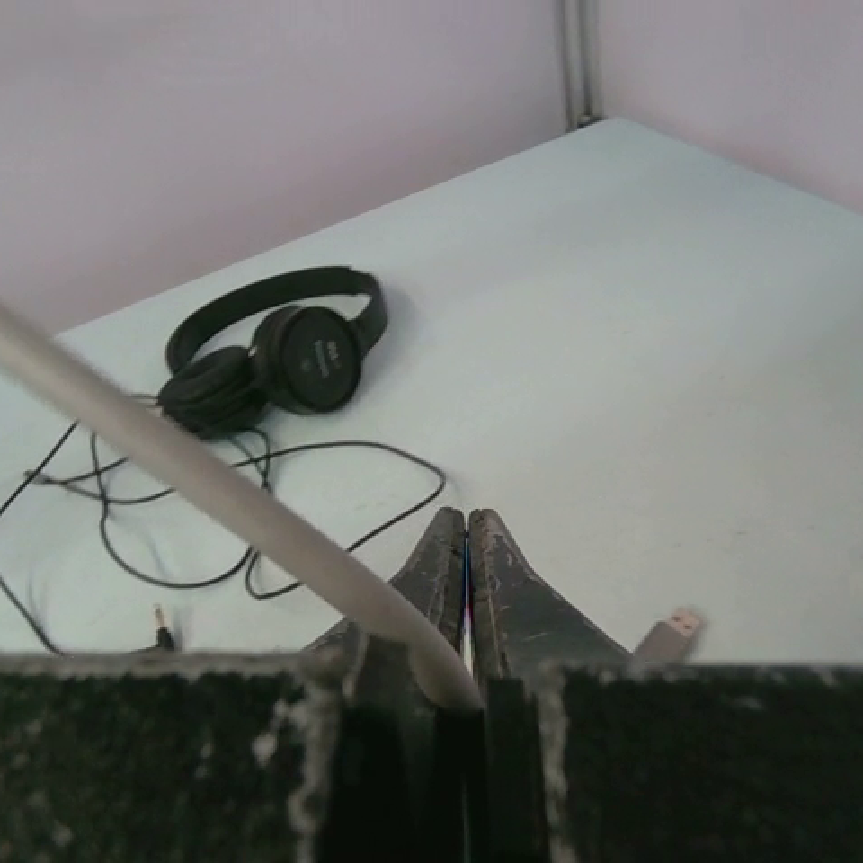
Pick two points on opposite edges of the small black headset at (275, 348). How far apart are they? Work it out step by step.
Real size ~ 14.5 cm
Edge pixels: (172, 372), (386, 324)
Size in pixels = sqrt((386 - 172)**2 + (372 - 324)**2) = 219 px
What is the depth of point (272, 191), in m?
0.742
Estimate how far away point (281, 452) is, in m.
0.474
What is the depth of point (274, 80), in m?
0.689
